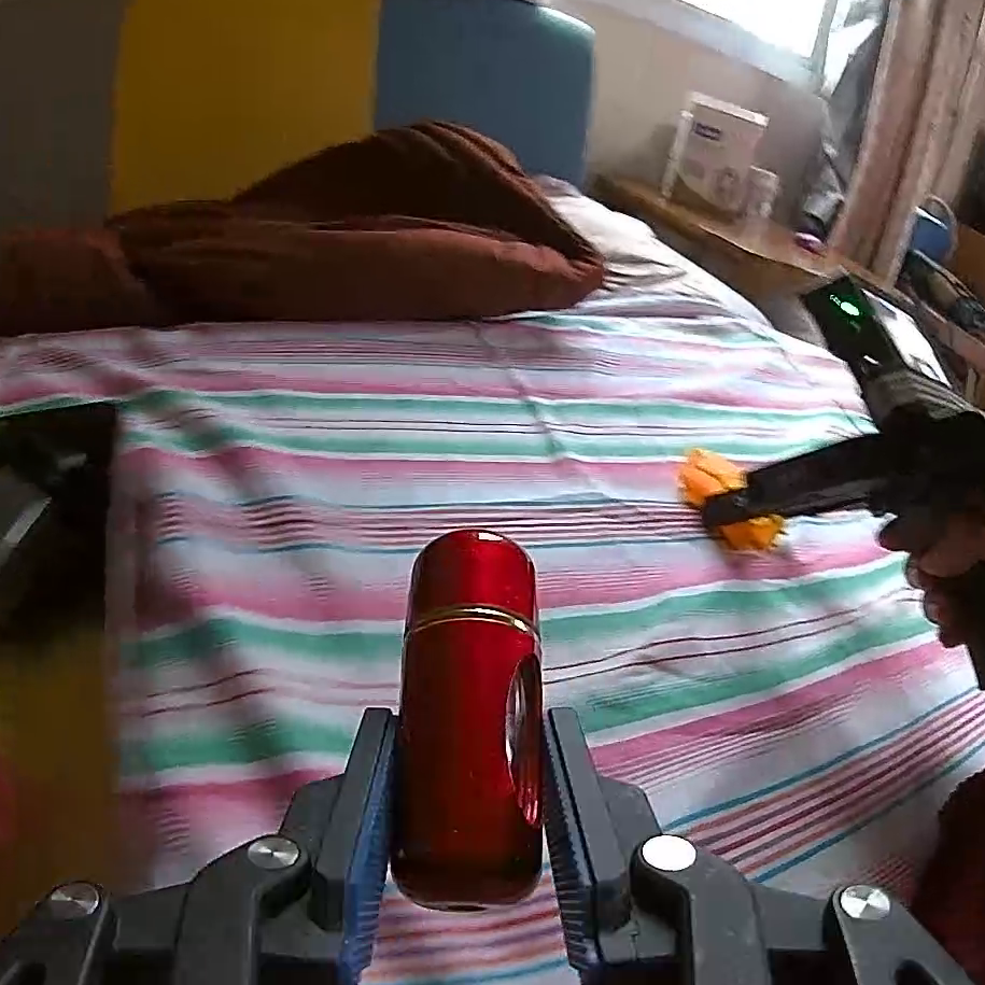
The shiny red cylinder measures 25 millimetres across.
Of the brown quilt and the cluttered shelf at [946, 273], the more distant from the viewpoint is the cluttered shelf.
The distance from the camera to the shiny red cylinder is 109 millimetres.
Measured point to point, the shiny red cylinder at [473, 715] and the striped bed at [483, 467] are 259 millimetres apart.
